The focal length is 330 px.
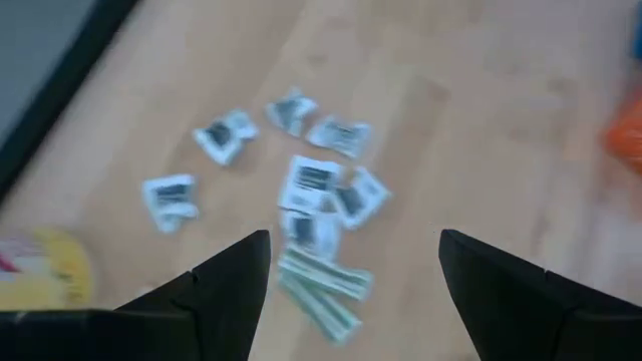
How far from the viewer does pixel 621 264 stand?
0.342 meters

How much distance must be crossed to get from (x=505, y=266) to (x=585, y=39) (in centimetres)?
45.9

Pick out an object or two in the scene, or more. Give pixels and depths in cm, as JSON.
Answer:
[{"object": "sachets", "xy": [320, 185], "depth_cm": 32.3}]

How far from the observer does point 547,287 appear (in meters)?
0.066

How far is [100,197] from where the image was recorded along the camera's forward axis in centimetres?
30.4

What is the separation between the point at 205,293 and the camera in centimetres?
6.5

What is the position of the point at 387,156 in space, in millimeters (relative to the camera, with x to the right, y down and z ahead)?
(67, -28, 339)

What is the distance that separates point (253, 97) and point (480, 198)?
0.855ft

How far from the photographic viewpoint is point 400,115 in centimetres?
35.0

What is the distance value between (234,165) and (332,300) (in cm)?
16.1

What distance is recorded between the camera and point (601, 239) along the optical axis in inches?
13.58

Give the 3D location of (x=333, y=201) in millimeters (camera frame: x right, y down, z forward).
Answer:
(10, 17, 322)

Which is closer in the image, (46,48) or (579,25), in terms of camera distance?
(46,48)

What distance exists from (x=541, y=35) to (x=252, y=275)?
456 mm

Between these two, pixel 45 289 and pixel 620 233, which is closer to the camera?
pixel 45 289

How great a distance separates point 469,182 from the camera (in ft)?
1.125

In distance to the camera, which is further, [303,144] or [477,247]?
[303,144]

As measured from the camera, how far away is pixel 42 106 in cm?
30.1
